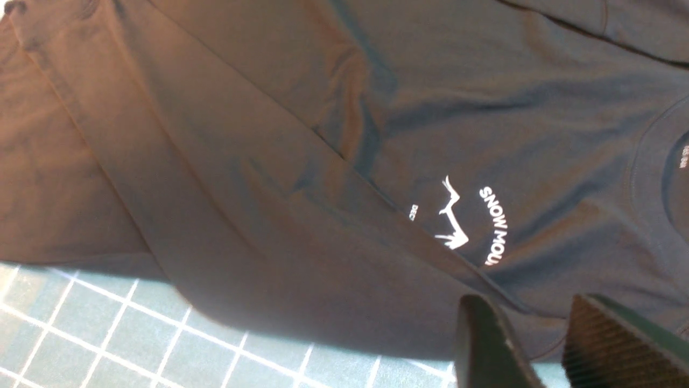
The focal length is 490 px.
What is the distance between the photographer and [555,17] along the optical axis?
0.411m

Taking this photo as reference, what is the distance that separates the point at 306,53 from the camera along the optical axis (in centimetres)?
40.7

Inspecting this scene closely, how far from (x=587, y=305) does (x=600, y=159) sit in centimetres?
32.0

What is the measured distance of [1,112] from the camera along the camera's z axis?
408mm

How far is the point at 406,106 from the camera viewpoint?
15.45 inches

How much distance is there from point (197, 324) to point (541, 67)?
1.119ft

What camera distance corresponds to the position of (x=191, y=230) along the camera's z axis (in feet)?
1.232

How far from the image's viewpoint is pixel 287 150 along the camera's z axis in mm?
385

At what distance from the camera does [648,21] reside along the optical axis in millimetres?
403

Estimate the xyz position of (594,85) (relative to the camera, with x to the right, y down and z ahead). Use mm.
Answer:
(193, -94, 395)

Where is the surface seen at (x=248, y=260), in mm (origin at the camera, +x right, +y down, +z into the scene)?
(-80, 44, 369)

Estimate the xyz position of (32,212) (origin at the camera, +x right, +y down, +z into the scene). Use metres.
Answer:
(-0.255, 0.007, 0.388)

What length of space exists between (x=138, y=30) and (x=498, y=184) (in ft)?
1.073

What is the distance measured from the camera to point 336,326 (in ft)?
1.172

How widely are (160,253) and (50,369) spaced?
0.417 feet

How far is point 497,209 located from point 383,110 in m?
0.119

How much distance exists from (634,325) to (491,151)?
1.001 feet

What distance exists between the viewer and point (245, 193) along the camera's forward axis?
376 millimetres
